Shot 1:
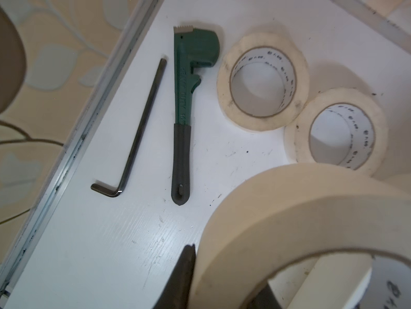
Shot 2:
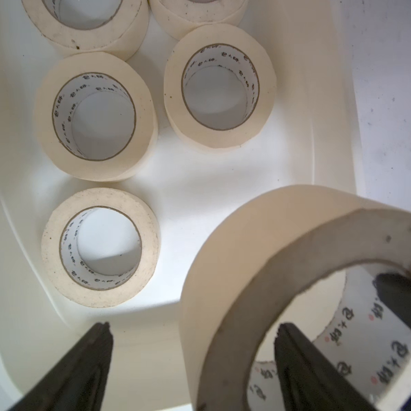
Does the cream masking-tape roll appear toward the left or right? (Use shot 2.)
Left.

